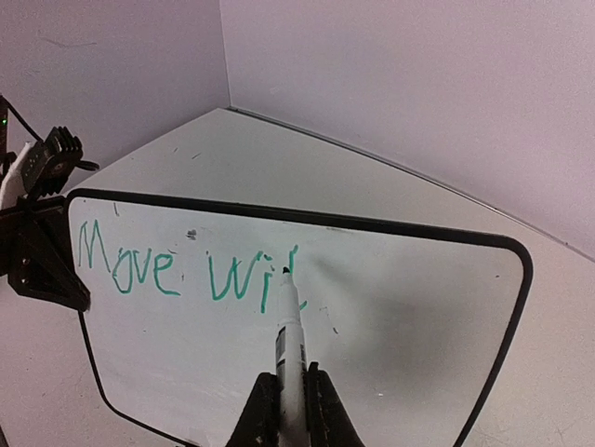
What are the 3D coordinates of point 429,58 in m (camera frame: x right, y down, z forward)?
(0.223, -0.266, 0.434)

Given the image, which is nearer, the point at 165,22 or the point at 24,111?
the point at 24,111

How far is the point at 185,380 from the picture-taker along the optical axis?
19.5 centimetres

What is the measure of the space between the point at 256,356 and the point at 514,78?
1.597 ft

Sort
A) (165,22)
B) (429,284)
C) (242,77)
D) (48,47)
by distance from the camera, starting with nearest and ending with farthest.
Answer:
(429,284) < (48,47) < (165,22) < (242,77)

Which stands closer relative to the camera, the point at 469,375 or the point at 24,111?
the point at 469,375

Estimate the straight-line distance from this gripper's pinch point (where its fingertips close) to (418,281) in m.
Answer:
0.084

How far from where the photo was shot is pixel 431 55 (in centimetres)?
42.9

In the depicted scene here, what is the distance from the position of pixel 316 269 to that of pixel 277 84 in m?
0.641

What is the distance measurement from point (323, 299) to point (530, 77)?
1.471 feet

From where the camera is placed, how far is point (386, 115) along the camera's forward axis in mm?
554

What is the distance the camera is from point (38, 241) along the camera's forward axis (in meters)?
0.192

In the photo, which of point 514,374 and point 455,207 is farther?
point 455,207

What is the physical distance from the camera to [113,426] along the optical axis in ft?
0.798

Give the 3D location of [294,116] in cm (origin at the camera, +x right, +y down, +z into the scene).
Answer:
(0.9, -25.0, 71.8)

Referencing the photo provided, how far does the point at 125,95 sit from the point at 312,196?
47.1cm

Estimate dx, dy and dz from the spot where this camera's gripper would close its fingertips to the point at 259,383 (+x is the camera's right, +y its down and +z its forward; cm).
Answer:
(-1.1, -0.6, -1.0)

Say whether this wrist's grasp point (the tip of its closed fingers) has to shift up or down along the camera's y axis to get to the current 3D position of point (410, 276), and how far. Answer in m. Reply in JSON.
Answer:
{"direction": "up", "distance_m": 0.026}

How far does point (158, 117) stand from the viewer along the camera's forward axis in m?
0.694

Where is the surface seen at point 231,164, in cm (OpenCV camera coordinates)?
(-10.7, -11.0, 57.3)

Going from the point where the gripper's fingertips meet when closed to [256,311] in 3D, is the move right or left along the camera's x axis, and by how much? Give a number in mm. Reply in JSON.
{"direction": "left", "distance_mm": 21}

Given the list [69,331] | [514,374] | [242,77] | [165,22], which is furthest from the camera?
[242,77]

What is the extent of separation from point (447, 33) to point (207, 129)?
524mm

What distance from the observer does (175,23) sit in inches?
23.60

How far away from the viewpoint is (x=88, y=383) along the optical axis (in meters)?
0.276

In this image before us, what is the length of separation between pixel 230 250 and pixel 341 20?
1.710 ft

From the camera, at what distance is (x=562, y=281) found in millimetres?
339
